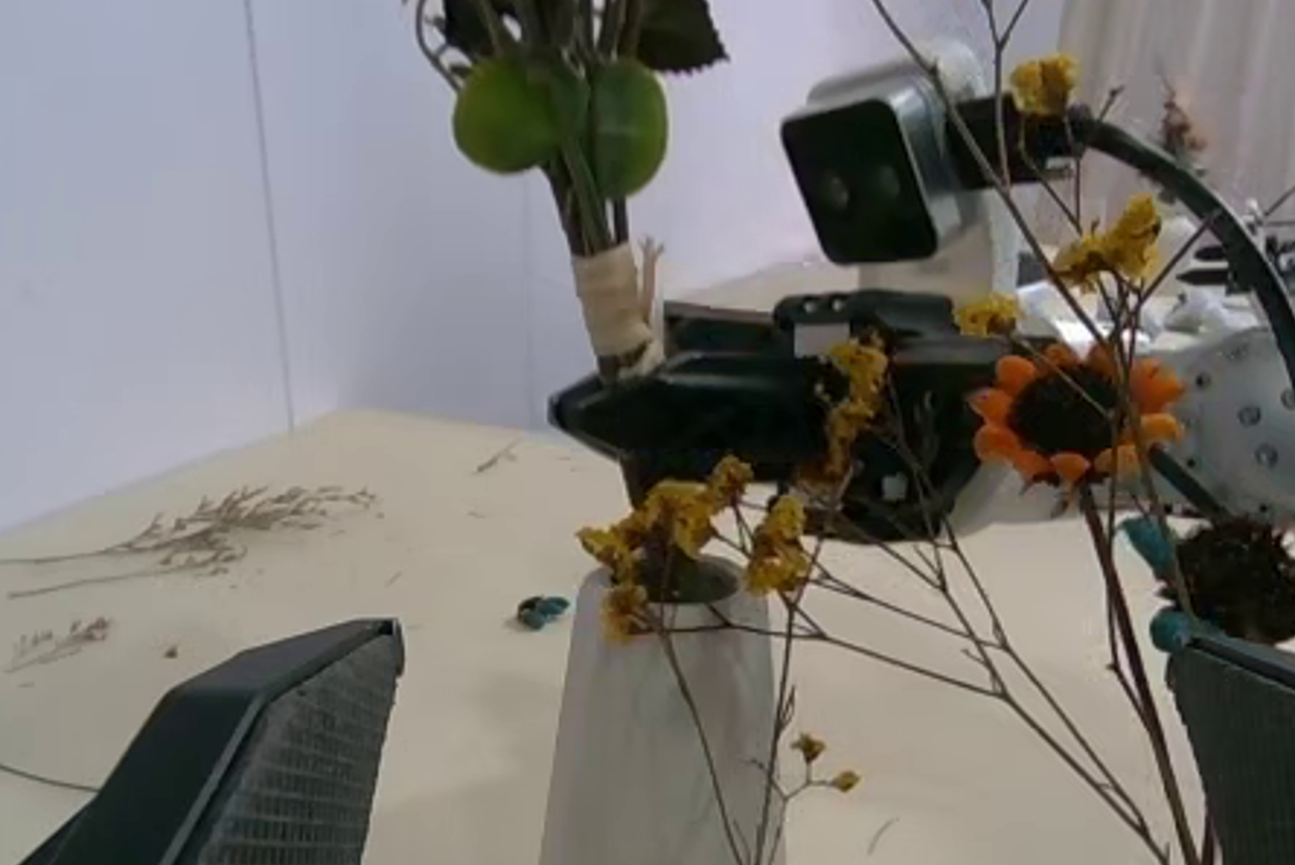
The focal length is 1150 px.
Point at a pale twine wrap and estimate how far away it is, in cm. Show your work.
Pixel: (615, 289)
Endpoints: (614, 250), (630, 374)
Size in pixels = √((630 - 614)² + (374 - 250)²) = 125 px
Physical size ≈ 2.6 cm
Depth = focal length × physical size / size in pixels = 1150 × 2.6 / 125 = 23.9 cm
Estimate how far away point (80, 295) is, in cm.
68.3
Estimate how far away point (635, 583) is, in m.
0.240
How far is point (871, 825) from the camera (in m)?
0.424
